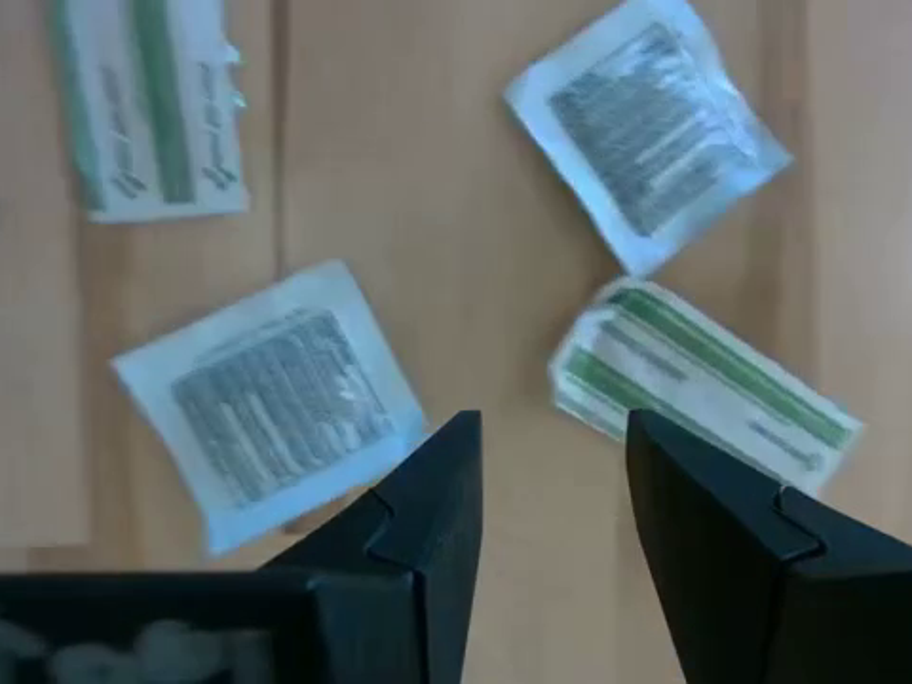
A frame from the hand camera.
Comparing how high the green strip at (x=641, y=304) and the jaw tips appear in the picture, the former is higher.
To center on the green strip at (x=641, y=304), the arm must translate right.
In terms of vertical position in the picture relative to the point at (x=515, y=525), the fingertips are further up.
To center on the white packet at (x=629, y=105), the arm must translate right.
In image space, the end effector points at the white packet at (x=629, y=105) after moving up.
